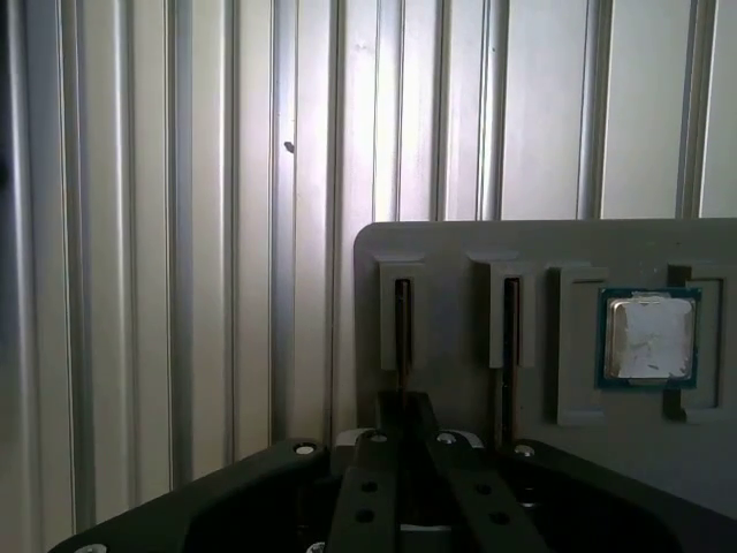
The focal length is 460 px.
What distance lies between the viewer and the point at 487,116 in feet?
0.57

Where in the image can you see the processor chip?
[647, 336]

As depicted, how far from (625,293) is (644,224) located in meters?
0.03

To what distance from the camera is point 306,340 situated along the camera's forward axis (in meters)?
0.18

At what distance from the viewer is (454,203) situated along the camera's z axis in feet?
0.57

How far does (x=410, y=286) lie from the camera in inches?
6.12

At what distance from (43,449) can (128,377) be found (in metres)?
0.05

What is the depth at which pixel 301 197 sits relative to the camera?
17.5cm

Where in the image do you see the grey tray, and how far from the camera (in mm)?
(461, 248), 168 mm

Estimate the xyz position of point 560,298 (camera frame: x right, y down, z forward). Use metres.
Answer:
(0.069, 0.006, 0.163)

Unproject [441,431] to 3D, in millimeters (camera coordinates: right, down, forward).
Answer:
(20, 40, 123)

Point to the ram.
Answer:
[402, 327]

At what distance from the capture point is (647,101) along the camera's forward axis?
0.568 feet

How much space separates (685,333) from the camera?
16.1 cm

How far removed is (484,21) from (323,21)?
6.1 centimetres

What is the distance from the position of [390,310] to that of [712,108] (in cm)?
14.8

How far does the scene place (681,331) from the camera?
0.16 meters
